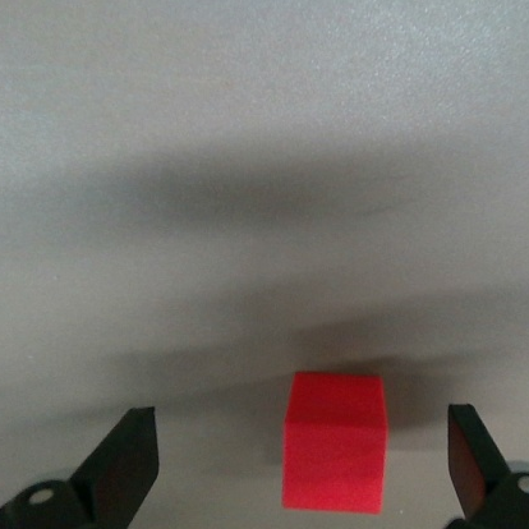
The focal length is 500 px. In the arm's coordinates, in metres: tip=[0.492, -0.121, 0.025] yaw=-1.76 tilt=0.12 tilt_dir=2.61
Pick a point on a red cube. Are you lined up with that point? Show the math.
Red cube: at (336, 427)
Going straight down, the gripper lands at: (305, 401)
Offset right in the image ≈ 0.012 m
Offset up in the image ≈ -0.004 m
Image right, in the arm's axes = (cos(yaw), sin(yaw)) = (cos(-1.76), sin(-1.76)) = (-0.188, -0.982)
Image up, in the arm's axes = (-sin(yaw), cos(yaw)) = (0.982, -0.188)
Move = offset right × image right + offset up × image up = 0.012 × (-0.188, -0.982) + (-0.004) × (0.982, -0.188) = (-0.006, -0.011) m
Target = tip + move = (0.492, -0.121) + (-0.006, -0.011) = (0.486, -0.132) m
Length of the move = √((-0.006)² + (-0.011)²) = 0.013 m
Lined up (within 0.02 m)? 0.013 < 0.02, so yes
